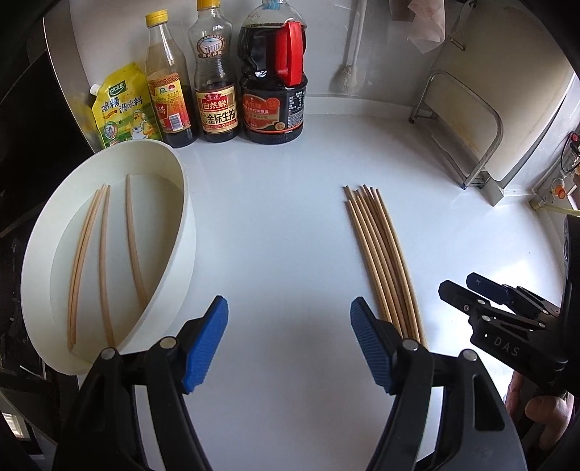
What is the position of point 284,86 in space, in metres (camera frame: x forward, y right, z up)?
(0.246, -0.006, 0.212)

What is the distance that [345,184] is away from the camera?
0.299 m

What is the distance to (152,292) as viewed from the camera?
189 millimetres

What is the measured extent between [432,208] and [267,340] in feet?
0.982

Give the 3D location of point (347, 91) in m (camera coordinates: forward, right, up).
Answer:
(0.342, 0.110, 0.288)

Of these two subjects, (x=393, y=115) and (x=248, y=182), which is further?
(x=393, y=115)

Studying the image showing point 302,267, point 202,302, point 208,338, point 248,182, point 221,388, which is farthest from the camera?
point 248,182

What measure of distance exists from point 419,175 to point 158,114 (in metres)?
0.444

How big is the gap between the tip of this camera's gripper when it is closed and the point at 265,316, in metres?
0.092

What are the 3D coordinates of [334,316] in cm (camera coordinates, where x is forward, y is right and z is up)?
(21.4, 4.6, -7.5)

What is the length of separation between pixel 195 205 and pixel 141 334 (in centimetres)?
18.4

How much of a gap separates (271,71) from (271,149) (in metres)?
0.125

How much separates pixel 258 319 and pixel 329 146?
0.936 feet

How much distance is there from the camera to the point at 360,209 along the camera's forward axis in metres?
0.275

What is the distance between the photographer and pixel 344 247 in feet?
0.826

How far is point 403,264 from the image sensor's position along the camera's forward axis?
23.4cm

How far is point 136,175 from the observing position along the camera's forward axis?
0.857ft

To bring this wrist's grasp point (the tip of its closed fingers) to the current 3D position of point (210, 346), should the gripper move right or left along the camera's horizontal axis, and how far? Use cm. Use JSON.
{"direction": "left", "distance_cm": 3.4}

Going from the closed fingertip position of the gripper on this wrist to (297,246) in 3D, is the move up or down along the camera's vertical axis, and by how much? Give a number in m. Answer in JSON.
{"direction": "up", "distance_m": 0.031}

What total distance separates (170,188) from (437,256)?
0.364 meters

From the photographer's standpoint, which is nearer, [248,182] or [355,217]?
[355,217]

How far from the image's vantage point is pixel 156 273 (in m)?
0.199

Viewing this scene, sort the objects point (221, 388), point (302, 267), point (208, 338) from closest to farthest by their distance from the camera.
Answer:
point (208, 338) < point (221, 388) < point (302, 267)

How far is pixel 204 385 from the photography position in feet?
0.565

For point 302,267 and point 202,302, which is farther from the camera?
point 302,267

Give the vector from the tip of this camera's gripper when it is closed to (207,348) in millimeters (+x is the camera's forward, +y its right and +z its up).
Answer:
(-49, -34, -10)

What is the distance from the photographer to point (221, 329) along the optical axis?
103 mm
